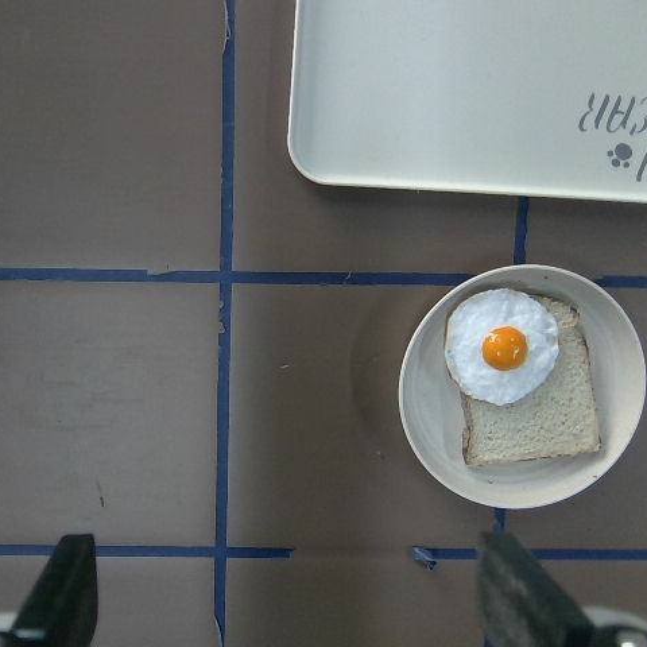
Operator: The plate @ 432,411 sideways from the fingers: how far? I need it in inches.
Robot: 5.9 inches right
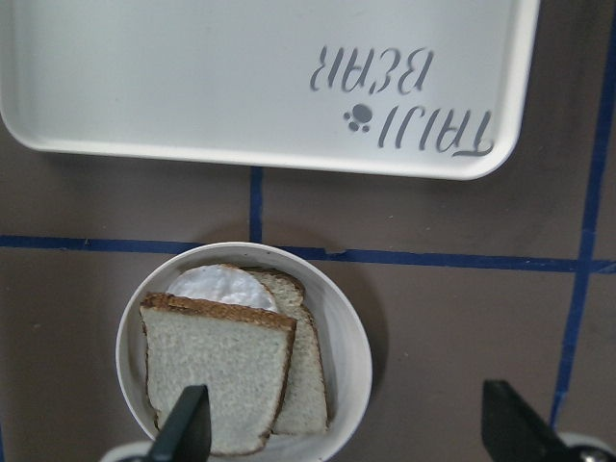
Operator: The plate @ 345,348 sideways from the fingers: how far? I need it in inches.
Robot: 0.6 inches right
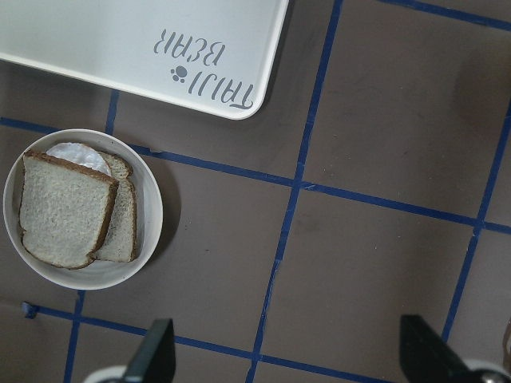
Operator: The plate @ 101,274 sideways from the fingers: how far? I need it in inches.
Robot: 8.4 inches left
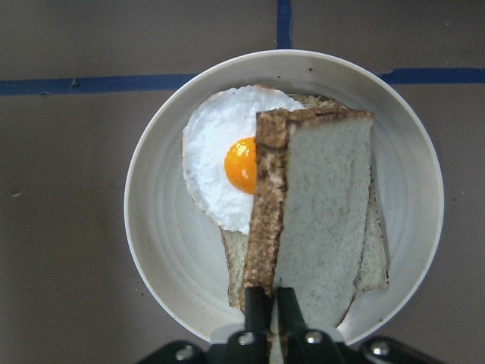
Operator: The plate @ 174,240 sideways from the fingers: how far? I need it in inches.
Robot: 2.3 inches left
